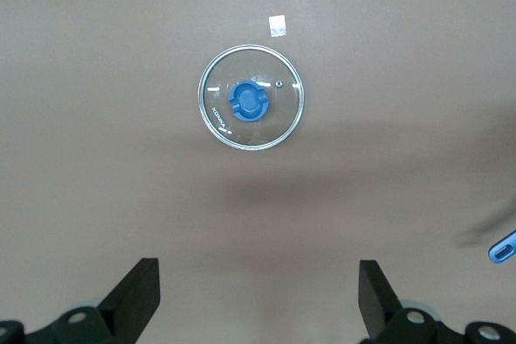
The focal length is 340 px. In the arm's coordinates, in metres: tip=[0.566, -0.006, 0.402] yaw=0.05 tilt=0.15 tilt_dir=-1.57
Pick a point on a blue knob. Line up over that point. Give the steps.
Blue knob: at (247, 95)
Spot straight below the gripper: (277, 118)
Error right in the image ≈ -0.043 m
Error up in the image ≈ 0.045 m
Image right, in the arm's axes = (cos(yaw), sin(yaw)) = (cos(0.05), sin(0.05)) = (0.999, 0.050)
Image up, in the arm's axes = (-sin(yaw), cos(yaw)) = (-0.050, 0.999)
Move = error right × image right + error up × image up = -0.043 × (0.999, 0.050) + 0.045 × (-0.050, 0.999) = (-0.045, 0.043) m
Target = tip + move = (0.566, -0.006) + (-0.045, 0.043) = (0.521, 0.037) m
Length of the move = √((-0.045)² + 0.043²) = 0.062 m
Lined up before moving (within 0.02 m)? 0.062 ≥ 0.02, so no
